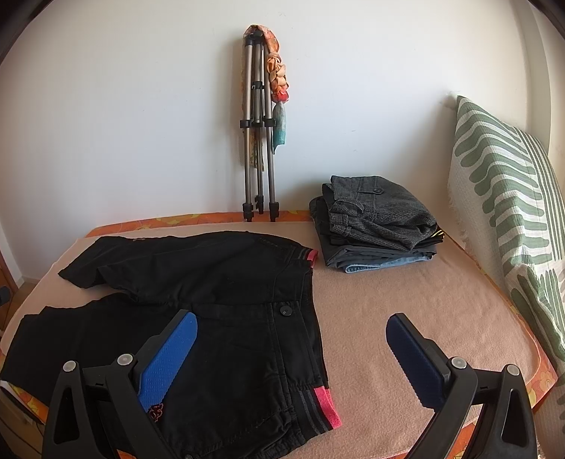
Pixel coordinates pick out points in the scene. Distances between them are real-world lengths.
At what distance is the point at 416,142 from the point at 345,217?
0.402 metres

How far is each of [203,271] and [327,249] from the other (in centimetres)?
22.4

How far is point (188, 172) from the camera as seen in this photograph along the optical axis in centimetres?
59.5

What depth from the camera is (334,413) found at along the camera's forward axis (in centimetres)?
16.2

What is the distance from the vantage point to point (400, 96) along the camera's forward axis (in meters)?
0.495

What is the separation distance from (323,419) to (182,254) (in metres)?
0.352

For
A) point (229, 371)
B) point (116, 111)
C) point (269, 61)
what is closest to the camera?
point (229, 371)

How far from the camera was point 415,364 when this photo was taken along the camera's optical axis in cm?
6.6

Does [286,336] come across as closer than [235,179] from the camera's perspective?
Yes

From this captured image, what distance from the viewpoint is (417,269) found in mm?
399

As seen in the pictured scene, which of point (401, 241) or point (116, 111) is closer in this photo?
point (401, 241)

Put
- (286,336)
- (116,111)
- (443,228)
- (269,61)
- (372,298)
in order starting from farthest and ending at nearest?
(443,228) > (116,111) > (269,61) > (372,298) > (286,336)

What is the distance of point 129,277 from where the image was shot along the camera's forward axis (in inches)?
12.12

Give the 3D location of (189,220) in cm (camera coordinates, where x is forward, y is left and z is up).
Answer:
(62.4, 26.8, 2.7)

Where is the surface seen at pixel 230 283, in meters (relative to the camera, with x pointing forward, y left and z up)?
(0.336, 0.079, -0.081)

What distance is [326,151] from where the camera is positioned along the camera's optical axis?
22.84 inches

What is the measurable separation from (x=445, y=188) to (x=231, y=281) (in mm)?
714

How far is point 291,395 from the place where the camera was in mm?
184

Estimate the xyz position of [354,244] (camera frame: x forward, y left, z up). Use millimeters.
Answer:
(383, -124, -26)

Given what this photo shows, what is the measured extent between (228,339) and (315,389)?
4.94 inches

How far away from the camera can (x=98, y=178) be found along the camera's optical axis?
1.902 feet

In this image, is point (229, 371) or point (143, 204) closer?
point (229, 371)

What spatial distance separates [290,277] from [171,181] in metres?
0.476
